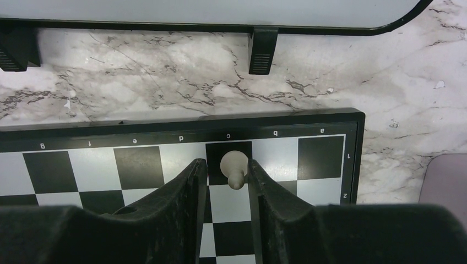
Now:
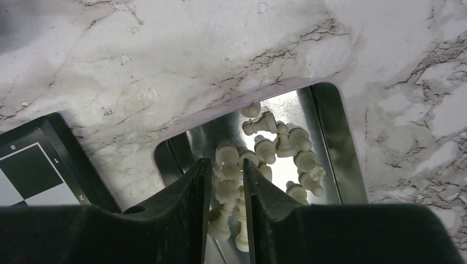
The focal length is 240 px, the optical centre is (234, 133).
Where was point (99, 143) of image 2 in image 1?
[367, 149]
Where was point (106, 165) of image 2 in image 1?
[361, 170]
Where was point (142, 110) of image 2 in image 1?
[422, 134]
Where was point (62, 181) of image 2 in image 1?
[340, 176]
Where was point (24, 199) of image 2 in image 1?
[297, 180]
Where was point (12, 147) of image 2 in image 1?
[321, 130]
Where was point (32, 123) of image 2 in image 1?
[350, 115]
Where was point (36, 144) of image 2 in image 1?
[342, 136]
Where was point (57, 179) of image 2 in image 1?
[337, 172]
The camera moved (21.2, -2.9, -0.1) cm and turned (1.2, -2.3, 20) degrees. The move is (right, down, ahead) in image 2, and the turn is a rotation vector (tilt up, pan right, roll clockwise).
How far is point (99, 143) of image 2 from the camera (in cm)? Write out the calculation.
Same point in image 1: (367, 149)
Lens distortion: small
Corrected for the turn = (367, 149) rotated by (-1.2, 2.3, -20) degrees = (378, 105)
Parallax in x = 378 − 99 = 279 px
Pixels from centre = 378 − 234 = 144 px
Depth = (focal length × move right − pixels from centre × move ahead) / parallax = (240 × 21.2 − 144 × (-0.1)) / 279 = (5088 − (-14.4)) / 279 = 5102.4 / 279 = 18.3 cm
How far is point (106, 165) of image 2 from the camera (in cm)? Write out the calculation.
Same point in image 1: (361, 170)
Lens distortion: small
Corrected for the turn = (361, 170) rotated by (-1.2, 2.3, -20) degrees = (380, 127)
Parallax in x = 380 − 106 = 274 px
Pixels from centre = 380 − 234 = 146 px
Depth = (focal length × move right − pixels from centre × move ahead) / parallax = (240 × 21.2 − 146 × (-0.1)) / 274 = (5088 − (-14.6)) / 274 = 5102.6 / 274 = 18.6 cm
